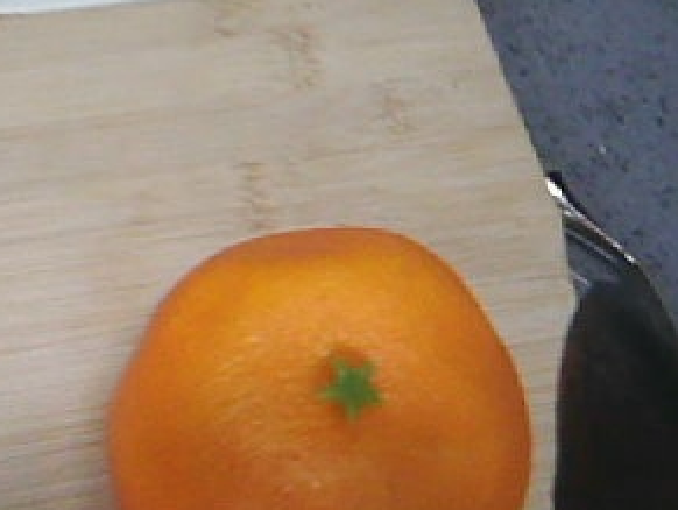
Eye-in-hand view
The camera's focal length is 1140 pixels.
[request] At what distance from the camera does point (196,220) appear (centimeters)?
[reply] The depth is 26.1 cm.
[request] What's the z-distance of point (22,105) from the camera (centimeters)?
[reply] It's 26.6 cm away.
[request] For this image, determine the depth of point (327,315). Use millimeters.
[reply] About 194 mm from the camera.
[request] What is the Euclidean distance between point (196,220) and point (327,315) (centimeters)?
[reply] Just about 7.5 cm.
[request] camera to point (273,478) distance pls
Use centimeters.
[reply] 18.5 cm, roughly.
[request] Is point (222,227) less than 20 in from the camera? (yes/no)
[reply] Yes.
